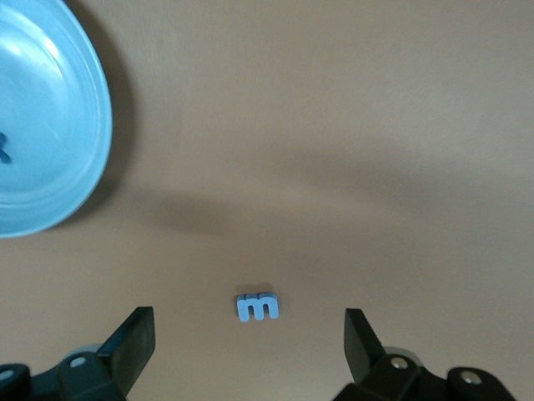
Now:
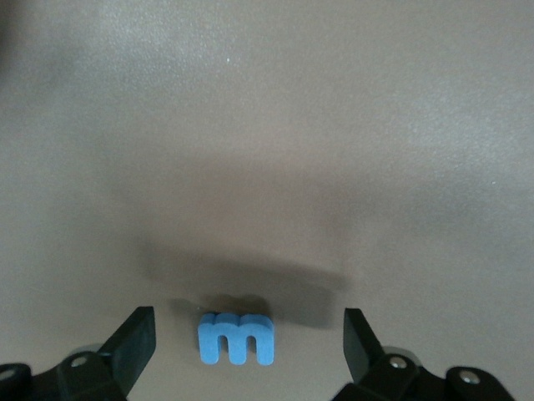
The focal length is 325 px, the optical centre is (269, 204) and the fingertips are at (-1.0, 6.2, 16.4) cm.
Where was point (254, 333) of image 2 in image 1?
[267, 302]
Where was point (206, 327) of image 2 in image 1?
[241, 302]
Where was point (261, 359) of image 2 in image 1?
[272, 315]
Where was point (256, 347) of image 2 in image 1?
[268, 309]
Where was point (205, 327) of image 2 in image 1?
[241, 302]
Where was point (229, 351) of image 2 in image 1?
[254, 313]
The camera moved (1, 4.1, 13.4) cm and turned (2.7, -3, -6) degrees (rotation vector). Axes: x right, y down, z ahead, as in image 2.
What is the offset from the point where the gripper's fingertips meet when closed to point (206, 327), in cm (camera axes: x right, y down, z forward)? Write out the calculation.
In image 1: (241, 302)
Lens distortion: small
Corrected for the turn = (241, 302) rotated by (-2.7, 3, 6) degrees = (247, 316)
Parallax in x = 247 - 206 = 41 px
Pixels from centre = 247 - 269 = -22 px
Depth = (focal length * move right - pixels from centre * move ahead) / parallax = (325 * 1 - (-22) * 13.4) / 41 = (325 - (-294.8)) / 41 = 619.8 / 41 = 15.1 cm
Right of the camera = (x - centre x) * depth / focal length = (206 - 269) * 15.1 / 325 = -2.9 cm
Down from the camera = (y - centre y) * depth / focal length = (327 - 204) * 15.1 / 325 = 5.7 cm
Offset = (right, down, depth) - fingertips = (-2.9, 5.7, 15.1) - (-1.0, 6.2, 16.4) = (-1.9, -0.5, -1.3) cm
Would closing now pinch that exact spot? yes
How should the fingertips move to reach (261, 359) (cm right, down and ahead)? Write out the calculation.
In image 1: (272, 315)
Lens distortion: small
Corrected for the turn = (272, 315) rotated by (-2.7, 3, 6) degrees = (277, 333)
Parallax in y = 333 - 359 = -26 px
Pixels from centre = 333 - 204 = 129 px
Depth = (focal length * move down - pixels from centre * move ahead) / parallax = (325 * 4.1 - 129 * 13.4) / (-26) = (1332.5 - 1728.6) / (-26) = -396.1 / (-26) = 15.2 cm
Right of the camera = (x - centre x) * depth / focal length = (261 - 269) * 15.2 / 325 = -0.4 cm
Down from the camera = (y - centre y) * depth / focal length = (359 - 204) * 15.2 / 325 = 7.2 cm
Offset = (right, down, depth) - fingertips = (-0.4, 7.2, 15.2) - (-1.0, 6.2, 16.4) = (0.6, 1.0, -1.2) cm
Would closing now pinch that exact spot? maybe
